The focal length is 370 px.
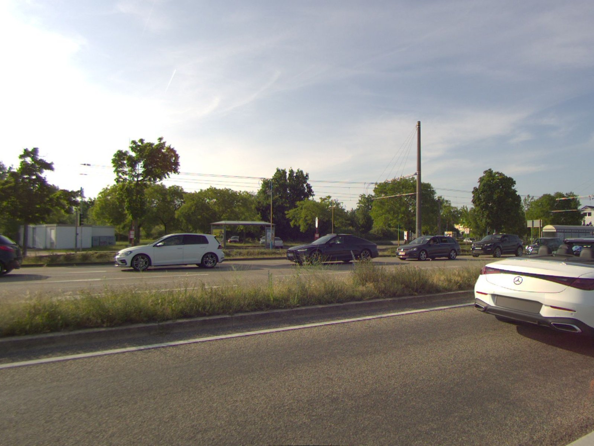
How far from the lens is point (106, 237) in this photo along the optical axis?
49.2 metres

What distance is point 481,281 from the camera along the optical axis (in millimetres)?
4116

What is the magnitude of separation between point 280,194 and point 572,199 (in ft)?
175

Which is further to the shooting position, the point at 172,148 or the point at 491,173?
the point at 491,173

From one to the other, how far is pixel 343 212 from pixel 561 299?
159ft

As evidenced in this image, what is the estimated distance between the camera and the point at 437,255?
70.8ft

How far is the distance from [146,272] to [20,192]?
12996 mm

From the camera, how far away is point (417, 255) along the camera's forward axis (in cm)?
2074

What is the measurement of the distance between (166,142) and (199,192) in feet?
86.0

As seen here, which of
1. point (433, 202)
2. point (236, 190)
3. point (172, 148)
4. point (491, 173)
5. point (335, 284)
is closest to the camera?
point (335, 284)

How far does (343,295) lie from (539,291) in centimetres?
341

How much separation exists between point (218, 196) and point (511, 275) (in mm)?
42259

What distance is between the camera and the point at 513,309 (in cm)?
379

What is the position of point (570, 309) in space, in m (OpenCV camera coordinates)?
(2.94, 0.90, 3.81)

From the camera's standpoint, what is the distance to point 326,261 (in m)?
19.1

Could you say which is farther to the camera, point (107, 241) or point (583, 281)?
point (107, 241)

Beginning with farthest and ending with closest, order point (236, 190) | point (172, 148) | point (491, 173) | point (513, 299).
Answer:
point (236, 190)
point (491, 173)
point (172, 148)
point (513, 299)

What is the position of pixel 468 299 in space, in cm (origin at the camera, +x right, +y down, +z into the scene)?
(199, 85, 416)

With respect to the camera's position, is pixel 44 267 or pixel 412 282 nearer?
pixel 412 282

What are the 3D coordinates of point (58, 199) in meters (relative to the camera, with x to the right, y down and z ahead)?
(-14.58, -1.36, 23.04)

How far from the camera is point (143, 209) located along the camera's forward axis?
2102cm

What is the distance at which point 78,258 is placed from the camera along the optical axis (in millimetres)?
19344

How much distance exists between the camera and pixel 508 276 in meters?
4.06
